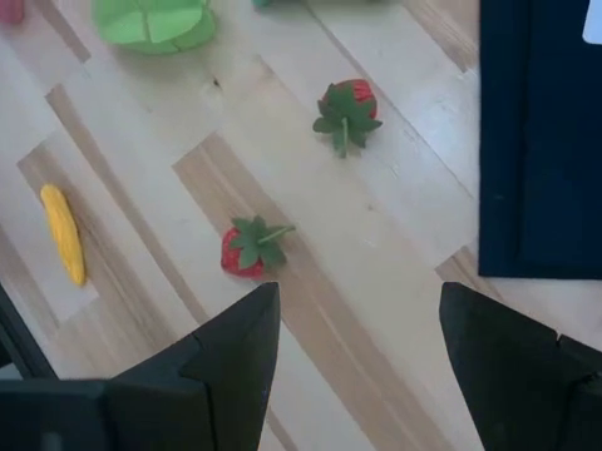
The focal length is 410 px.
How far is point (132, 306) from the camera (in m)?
0.260
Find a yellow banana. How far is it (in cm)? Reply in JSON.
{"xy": [60, 218], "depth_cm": 26.0}
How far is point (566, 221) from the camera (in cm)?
22.2
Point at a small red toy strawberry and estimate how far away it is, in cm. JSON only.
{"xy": [252, 254], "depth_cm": 21.9}
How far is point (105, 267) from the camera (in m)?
0.264
